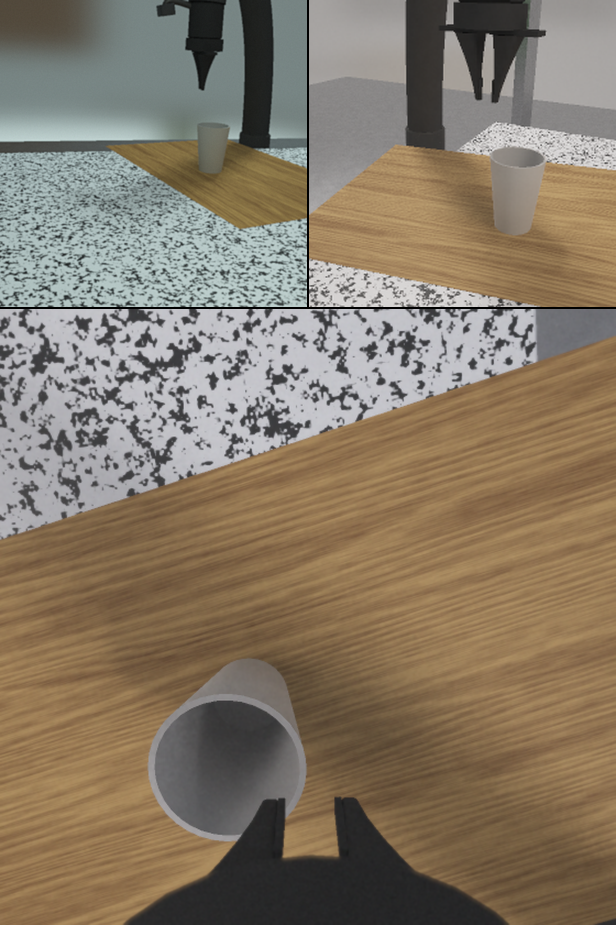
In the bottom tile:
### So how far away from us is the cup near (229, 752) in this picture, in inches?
12.1 inches

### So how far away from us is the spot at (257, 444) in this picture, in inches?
12.2 inches

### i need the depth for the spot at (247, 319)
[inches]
11.7 inches

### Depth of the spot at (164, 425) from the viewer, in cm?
30.6 centimetres

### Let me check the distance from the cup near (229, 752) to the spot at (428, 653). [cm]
13.8 centimetres

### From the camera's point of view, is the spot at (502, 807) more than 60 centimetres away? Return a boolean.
false

